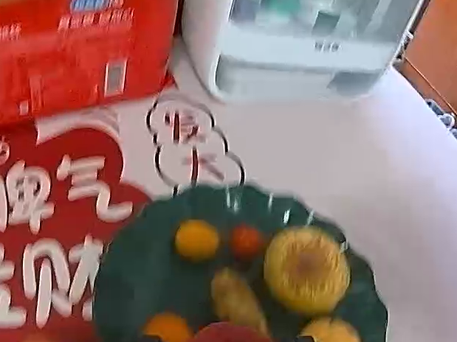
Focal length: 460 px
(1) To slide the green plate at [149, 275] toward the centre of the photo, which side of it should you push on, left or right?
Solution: left
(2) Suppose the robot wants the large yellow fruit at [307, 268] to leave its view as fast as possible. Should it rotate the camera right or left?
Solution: left
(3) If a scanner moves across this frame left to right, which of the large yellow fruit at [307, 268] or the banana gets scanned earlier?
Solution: the banana
